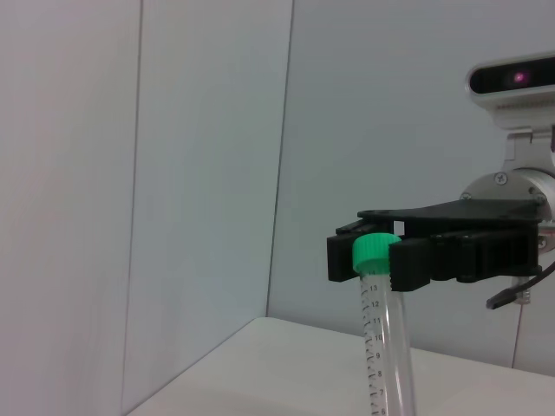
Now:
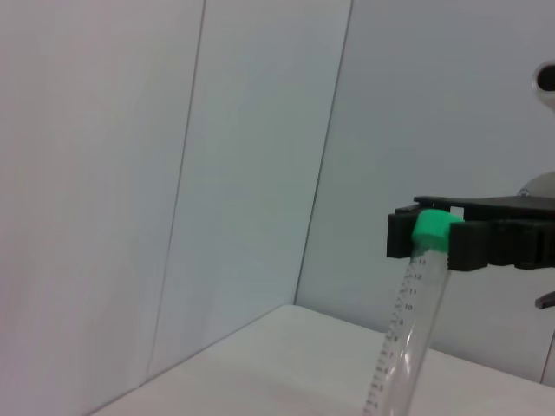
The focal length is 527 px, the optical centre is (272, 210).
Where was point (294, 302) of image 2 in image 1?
[266, 313]
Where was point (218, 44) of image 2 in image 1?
[159, 70]
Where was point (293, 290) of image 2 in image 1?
[264, 301]
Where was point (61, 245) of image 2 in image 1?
[11, 295]
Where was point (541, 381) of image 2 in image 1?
[513, 366]
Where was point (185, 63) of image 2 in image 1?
[125, 93]
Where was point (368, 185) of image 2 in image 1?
[327, 190]
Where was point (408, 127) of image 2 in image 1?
[360, 130]
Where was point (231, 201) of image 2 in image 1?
[190, 224]
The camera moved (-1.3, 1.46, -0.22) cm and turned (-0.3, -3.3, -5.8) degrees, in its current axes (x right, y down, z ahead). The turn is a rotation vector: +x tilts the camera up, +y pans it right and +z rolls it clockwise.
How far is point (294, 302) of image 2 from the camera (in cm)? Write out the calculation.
Match in image 1: (266, 313)
Lens distortion: small
Without the rotation = (266, 313) rotated by (0.3, 3.3, 5.8) degrees = (286, 311)
Shift in y = 311 - 302 = 9 px, too small to triangulate
Estimated depth ≈ 89.1 cm
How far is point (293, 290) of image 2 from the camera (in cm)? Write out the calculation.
Match in image 1: (264, 301)
Lens distortion: small
Without the rotation = (264, 301) rotated by (0.3, 3.3, 5.8) degrees = (285, 298)
Shift in x = 285 - 293 = -8 px, too small to triangulate
Estimated depth ≈ 87.5 cm
